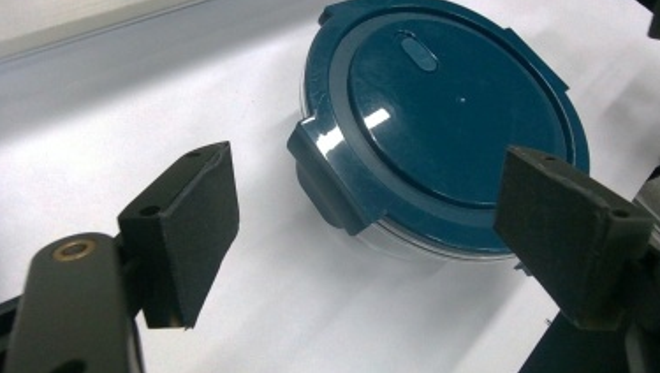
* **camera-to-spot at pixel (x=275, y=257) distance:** 19.5 cm.
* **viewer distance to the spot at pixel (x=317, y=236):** 20.6 cm.
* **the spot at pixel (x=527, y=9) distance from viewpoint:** 35.9 cm.
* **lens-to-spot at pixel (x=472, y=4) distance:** 33.9 cm.
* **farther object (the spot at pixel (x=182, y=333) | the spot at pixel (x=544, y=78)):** The spot at pixel (x=544, y=78).
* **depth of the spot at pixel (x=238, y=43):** 25.0 cm.
